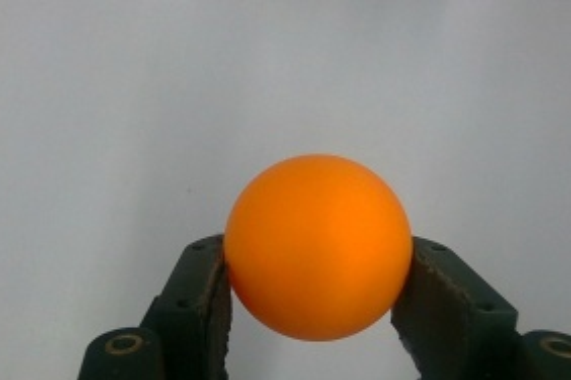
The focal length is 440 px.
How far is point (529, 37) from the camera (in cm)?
26.3
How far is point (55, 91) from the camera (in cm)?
30.2
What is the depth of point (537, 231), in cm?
24.3
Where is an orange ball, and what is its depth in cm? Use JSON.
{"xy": [318, 237], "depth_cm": 7.3}
